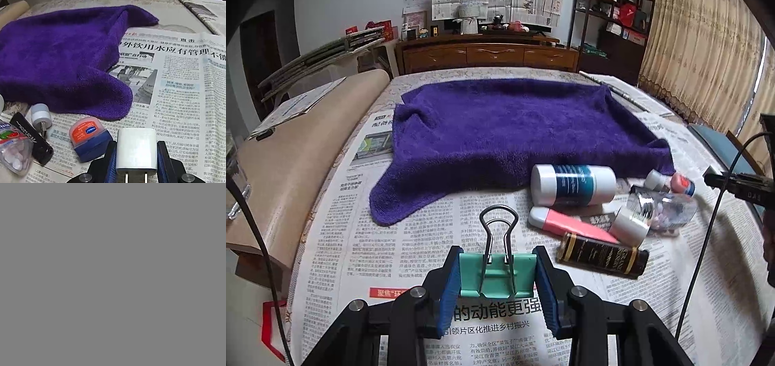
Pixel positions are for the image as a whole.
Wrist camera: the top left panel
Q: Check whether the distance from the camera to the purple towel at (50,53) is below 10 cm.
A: No
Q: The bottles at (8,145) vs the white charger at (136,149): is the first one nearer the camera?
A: No
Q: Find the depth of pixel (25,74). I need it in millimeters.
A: 249 mm
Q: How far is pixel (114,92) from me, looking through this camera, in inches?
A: 7 in
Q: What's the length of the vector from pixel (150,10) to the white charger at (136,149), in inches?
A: 14 in
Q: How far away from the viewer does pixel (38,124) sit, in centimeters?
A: 17 cm
